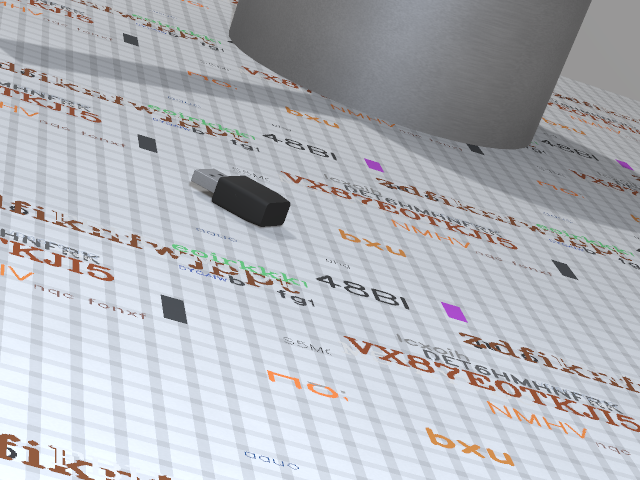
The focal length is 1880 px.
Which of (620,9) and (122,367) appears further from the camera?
(620,9)

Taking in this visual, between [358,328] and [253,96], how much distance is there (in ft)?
0.905

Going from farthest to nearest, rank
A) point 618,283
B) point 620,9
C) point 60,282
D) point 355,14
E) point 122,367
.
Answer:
point 620,9 > point 355,14 > point 618,283 > point 60,282 > point 122,367

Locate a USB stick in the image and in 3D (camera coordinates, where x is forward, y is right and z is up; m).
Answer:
(244, 197), at (0.647, -0.026, 0.015)

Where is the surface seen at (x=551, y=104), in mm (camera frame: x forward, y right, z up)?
(1092, 134, 79)

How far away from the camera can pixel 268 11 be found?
35.77 inches

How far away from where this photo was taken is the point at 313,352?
21.50 inches

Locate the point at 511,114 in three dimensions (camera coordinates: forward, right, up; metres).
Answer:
(0.912, 0.093, 0.061)

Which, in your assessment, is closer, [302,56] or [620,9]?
[302,56]

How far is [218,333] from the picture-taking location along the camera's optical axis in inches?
21.00

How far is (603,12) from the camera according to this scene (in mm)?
4130

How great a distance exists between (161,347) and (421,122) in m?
0.402

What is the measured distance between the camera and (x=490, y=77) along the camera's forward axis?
892mm

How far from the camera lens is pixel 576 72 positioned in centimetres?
417.1

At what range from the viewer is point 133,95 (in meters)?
0.763

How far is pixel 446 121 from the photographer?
2.929ft

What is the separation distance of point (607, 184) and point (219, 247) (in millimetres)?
364

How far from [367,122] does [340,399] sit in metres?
0.366
